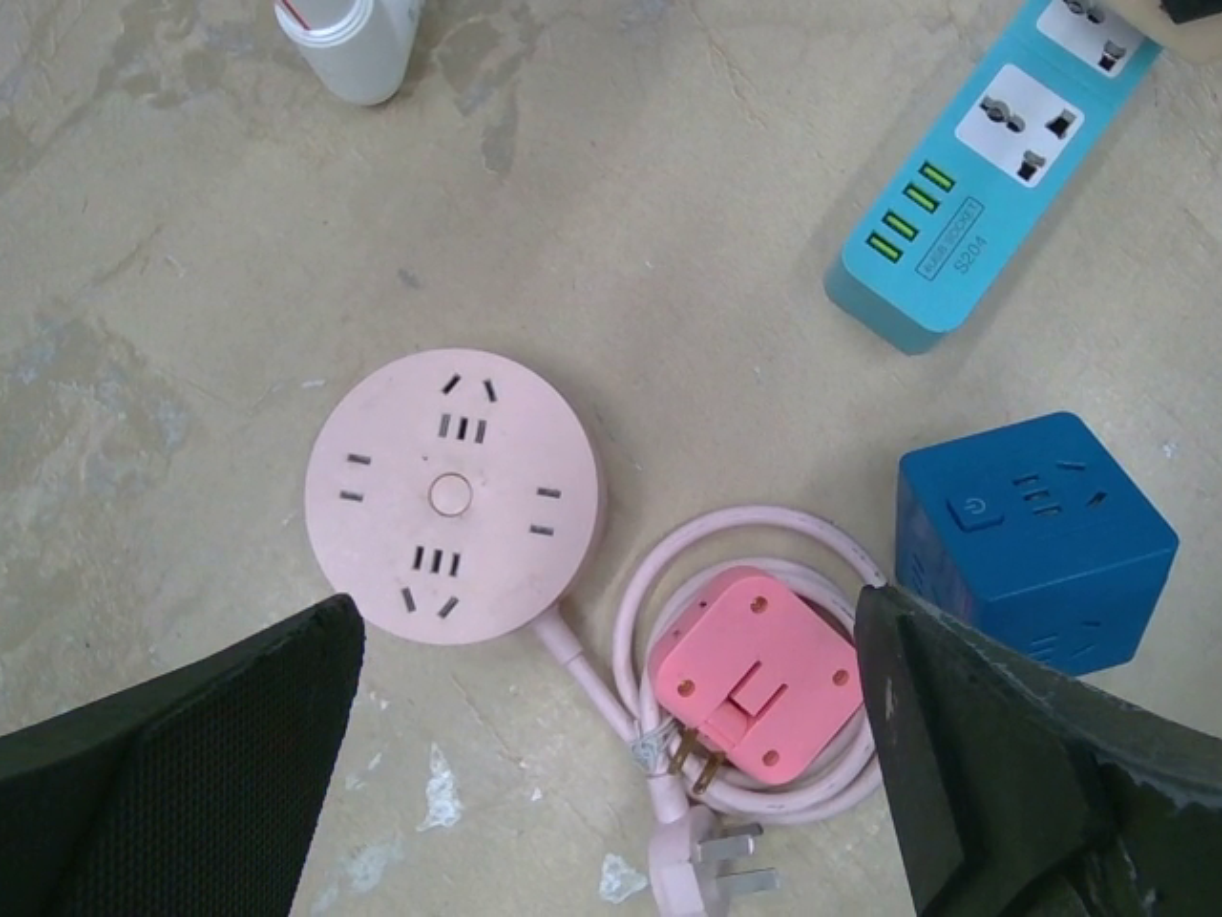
Operator: Width of the pink adapter at [755, 677] greater than 2.7 centimeters?
Robot: Yes.
Operator: Could you tell me the width of the round pink socket at [451, 491]?
Robot: 10 centimeters.
Operator: Distance from camera: which is greater, the blue cube socket at [1035, 539] or the round pink socket at [451, 491]?
Robot: The round pink socket.
Operator: From the camera, how far is the teal power strip at [940, 234]?
Robot: 28 centimeters.
